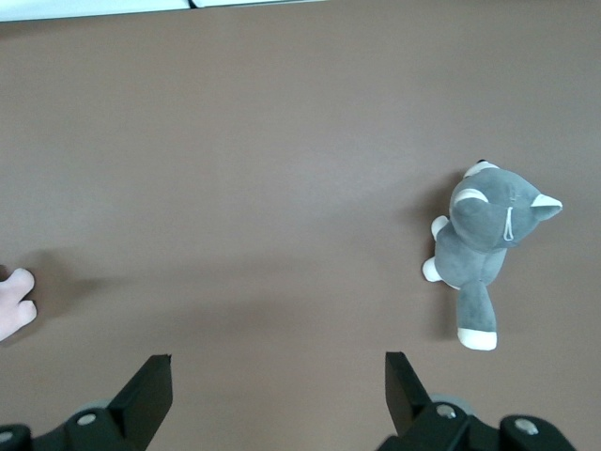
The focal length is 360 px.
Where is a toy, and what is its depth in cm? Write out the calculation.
Position in the image: (17, 312)
Opposite edges: (18, 269), (18, 329)
Apparent span = 329 - 269 = 60 px
Real span ≈ 10.0 cm
Distance = focal length · real span / apparent span = 360 · 10.0 / 60 = 60.0 cm
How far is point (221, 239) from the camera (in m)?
0.619
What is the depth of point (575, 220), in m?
0.608
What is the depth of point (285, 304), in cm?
62.4
